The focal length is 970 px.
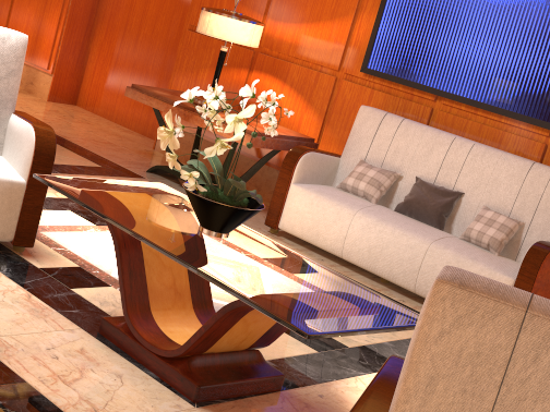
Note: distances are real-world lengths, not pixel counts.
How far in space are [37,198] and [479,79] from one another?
9.93 feet

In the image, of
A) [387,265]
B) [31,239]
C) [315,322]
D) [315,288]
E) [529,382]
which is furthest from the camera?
[387,265]

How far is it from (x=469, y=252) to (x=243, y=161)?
2.41m

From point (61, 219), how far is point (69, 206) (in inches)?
12.6

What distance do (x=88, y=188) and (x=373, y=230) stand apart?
2270 millimetres

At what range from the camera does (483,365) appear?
2.10 metres

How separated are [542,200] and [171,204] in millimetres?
2463

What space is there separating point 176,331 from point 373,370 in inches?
39.8

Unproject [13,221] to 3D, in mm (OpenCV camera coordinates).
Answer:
(-1197, 74, 4358)

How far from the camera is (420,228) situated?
573 centimetres

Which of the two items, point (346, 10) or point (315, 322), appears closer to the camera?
point (315, 322)

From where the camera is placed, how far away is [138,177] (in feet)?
22.3

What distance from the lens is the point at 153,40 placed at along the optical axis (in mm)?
8524

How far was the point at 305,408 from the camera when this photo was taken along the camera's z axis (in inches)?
145

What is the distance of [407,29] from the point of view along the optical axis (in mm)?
6436

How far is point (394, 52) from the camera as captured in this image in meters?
6.50

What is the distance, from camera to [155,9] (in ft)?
27.9

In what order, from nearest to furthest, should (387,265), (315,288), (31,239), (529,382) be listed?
1. (529,382)
2. (315,288)
3. (31,239)
4. (387,265)

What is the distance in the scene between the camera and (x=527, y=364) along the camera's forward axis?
2.07 metres

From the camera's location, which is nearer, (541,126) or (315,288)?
(315,288)

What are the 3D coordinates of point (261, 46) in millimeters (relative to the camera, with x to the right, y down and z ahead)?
(-103, -1207, 7271)

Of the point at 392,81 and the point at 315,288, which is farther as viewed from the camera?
the point at 392,81

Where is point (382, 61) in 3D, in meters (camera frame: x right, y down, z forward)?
(0.72, -0.97, 6.55)
